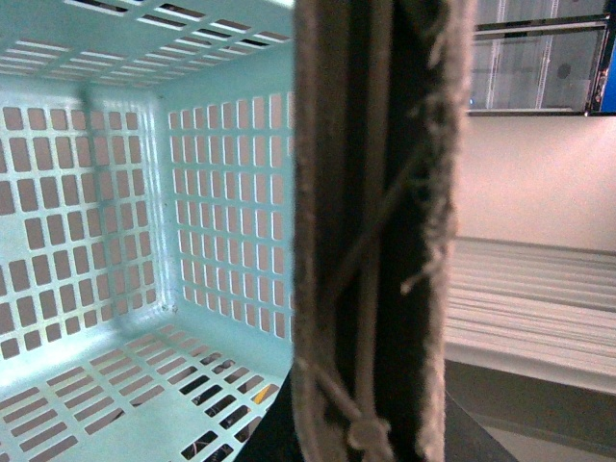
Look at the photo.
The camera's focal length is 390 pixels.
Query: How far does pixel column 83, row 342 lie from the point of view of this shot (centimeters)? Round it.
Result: 32 cm
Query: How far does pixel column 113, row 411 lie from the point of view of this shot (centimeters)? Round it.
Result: 27 cm
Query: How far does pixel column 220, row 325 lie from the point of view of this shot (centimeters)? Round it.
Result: 35 cm
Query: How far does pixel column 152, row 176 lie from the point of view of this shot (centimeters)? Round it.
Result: 34 cm
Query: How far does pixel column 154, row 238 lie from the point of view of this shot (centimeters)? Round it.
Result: 36 cm
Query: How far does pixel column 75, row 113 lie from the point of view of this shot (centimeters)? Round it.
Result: 29 cm
